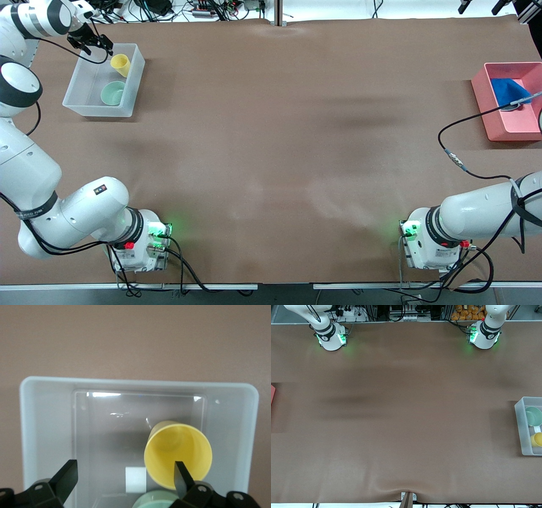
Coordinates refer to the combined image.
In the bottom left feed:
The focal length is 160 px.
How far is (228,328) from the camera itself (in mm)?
255

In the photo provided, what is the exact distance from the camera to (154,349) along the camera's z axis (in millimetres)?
263

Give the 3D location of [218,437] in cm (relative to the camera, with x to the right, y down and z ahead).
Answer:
(13.5, 4.9, 26.9)

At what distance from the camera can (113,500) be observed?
288mm

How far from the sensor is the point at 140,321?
0.260 m

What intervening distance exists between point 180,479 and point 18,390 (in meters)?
0.292

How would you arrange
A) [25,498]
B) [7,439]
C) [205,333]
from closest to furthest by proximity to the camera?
[25,498] → [205,333] → [7,439]

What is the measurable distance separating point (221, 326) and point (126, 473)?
0.934ft

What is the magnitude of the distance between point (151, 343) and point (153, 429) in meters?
0.137

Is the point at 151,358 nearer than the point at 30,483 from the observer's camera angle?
No

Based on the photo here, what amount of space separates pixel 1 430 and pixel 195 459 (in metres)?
0.325

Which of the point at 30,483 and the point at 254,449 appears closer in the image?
the point at 30,483

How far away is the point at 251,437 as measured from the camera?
0.551 ft

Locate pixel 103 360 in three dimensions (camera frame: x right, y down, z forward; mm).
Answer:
(-54, -78, 267)

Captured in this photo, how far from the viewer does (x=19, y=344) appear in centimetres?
27.1

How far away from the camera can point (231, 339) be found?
10.08 inches

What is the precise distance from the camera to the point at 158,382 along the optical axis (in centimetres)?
16.0
